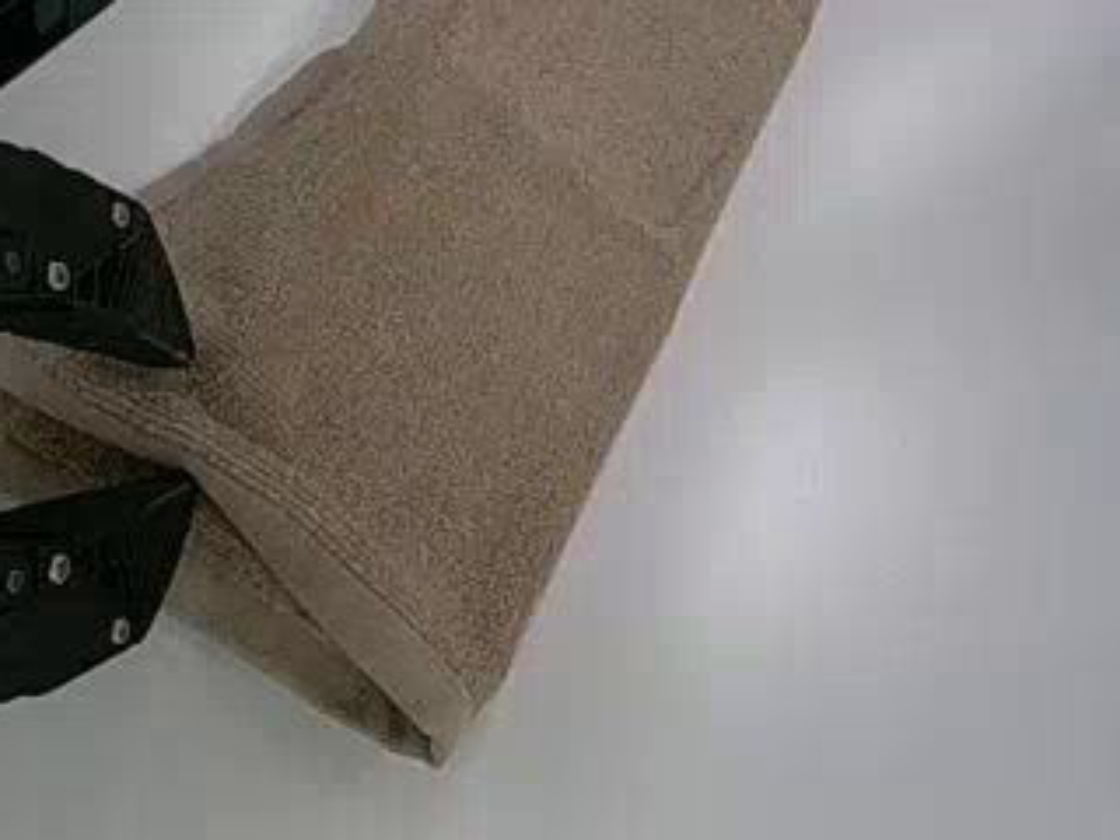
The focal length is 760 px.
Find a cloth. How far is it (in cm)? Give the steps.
Location: (435, 232)
Opposite edges: (175, 172), (634, 389)
Span in pixels = √((634 − 175)² + (389 − 172)²) = 508 px
Real span ≈ 15.9 cm
Depth = focal length × real span ÷ span in pixels = 760 × 15.9 ÷ 508 = 23.8 cm
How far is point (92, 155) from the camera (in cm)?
21.6
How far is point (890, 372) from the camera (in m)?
0.343
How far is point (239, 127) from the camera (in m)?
0.236
